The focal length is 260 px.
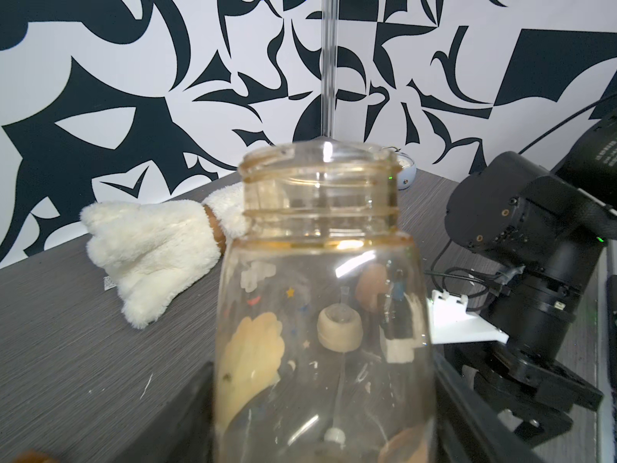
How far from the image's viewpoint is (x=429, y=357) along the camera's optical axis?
0.234ft

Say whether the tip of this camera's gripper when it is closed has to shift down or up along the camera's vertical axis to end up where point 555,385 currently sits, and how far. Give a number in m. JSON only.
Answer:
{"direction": "down", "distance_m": 0.051}

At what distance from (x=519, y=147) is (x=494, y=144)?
5.0 centimetres

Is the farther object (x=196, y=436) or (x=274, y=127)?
(x=274, y=127)

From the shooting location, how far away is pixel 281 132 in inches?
30.86

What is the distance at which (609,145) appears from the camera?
0.165 m

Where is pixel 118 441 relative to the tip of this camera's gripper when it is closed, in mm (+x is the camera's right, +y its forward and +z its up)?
(-182, 160, -136)

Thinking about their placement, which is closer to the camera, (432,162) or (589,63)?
(589,63)

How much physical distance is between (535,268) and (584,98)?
52.0 centimetres

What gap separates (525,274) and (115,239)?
0.389 metres

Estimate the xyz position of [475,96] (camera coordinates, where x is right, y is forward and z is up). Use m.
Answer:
(0.393, 0.577, 0.296)

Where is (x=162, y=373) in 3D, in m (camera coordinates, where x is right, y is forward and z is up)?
(-0.161, 0.301, -0.147)

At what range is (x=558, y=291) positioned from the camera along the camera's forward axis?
0.605 ft

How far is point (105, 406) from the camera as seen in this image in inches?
10.96

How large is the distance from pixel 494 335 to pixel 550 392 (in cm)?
4.2

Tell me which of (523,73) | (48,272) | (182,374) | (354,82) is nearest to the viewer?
(182,374)

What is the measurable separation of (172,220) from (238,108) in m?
0.422

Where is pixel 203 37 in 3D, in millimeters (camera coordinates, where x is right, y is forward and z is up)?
(-218, 537, 380)

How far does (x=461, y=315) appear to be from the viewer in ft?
0.702

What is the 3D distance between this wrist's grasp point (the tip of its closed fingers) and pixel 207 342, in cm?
27.4

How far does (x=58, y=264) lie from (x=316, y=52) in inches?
30.59

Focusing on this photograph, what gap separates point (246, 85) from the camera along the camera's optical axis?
0.646 metres

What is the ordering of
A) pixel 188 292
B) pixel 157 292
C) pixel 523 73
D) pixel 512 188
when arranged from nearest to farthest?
pixel 512 188 < pixel 157 292 < pixel 188 292 < pixel 523 73

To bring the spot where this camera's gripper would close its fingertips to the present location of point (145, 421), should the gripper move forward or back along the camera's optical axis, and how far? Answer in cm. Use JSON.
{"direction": "forward", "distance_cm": 17.0}

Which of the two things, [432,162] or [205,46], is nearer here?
[205,46]

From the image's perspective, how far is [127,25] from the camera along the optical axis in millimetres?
447

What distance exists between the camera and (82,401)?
11.15 inches
